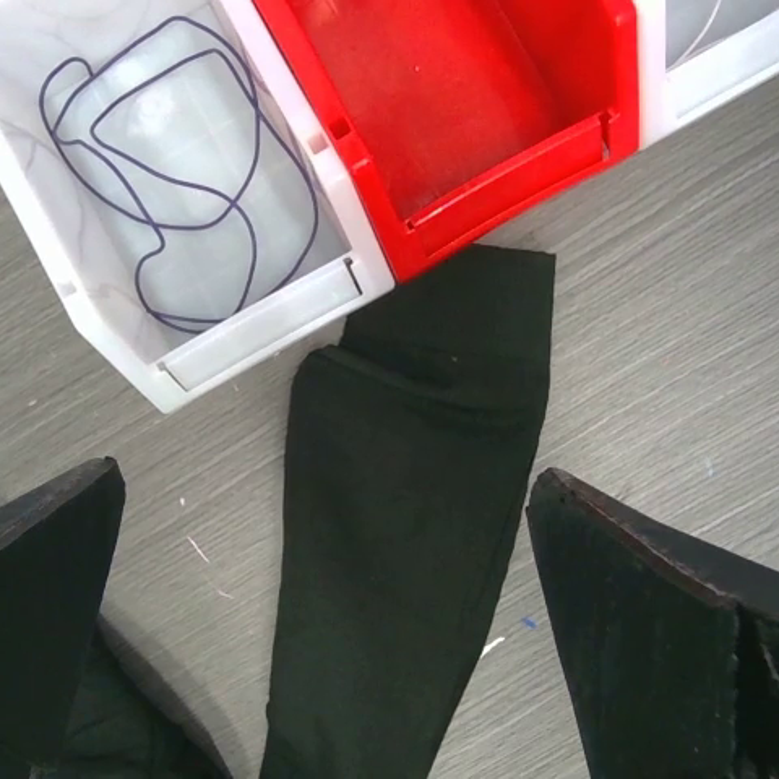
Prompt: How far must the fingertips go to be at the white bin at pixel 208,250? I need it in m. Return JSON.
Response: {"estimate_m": 0.222}

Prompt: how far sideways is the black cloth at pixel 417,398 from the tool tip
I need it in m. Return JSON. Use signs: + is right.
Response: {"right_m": 0.042}

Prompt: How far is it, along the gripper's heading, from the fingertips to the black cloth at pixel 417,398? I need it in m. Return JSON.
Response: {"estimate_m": 0.131}

